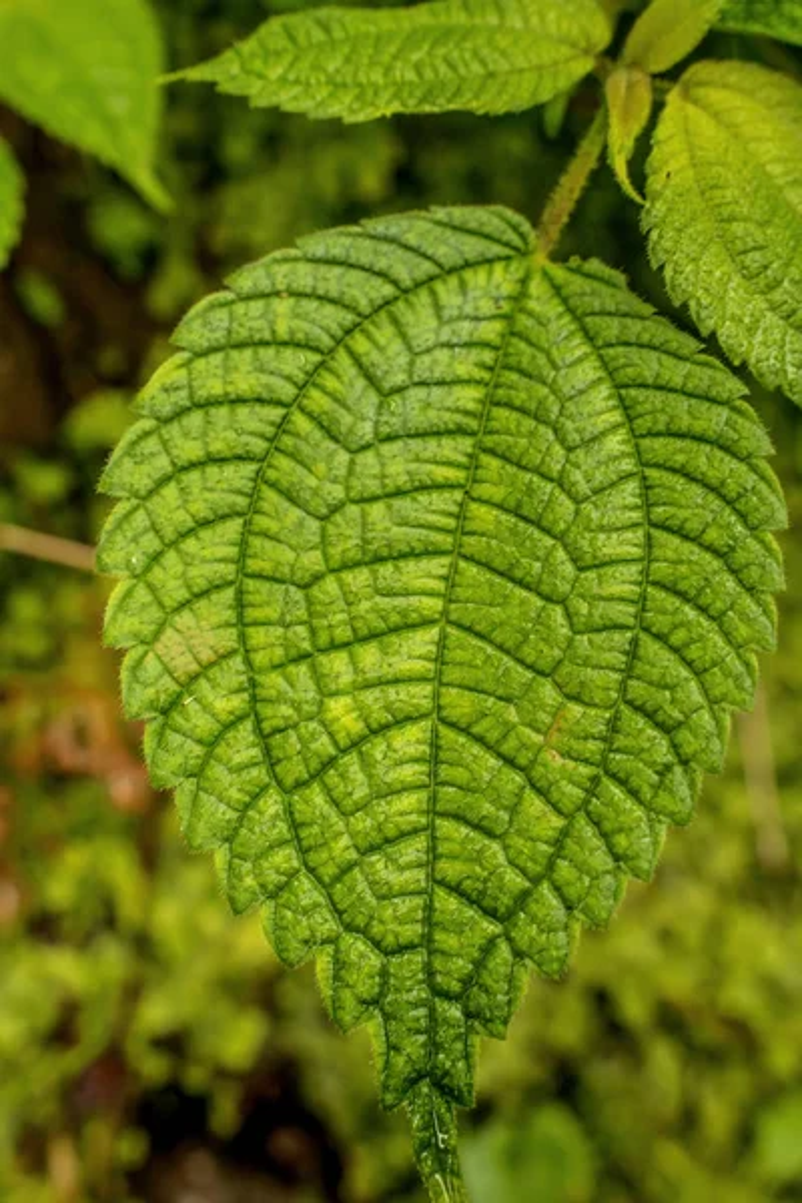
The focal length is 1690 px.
Between the green leaf at [436, 610] and the point at [7, 69], the nearer to the camera turns out to be the green leaf at [436, 610].
Checking the green stem against the point at [608, 1033], the one with less depth is the green stem.
The depth of the point at [253, 778] is 0.17 metres.
The estimated depth of the point at [343, 434] from the camera is 0.18 metres.
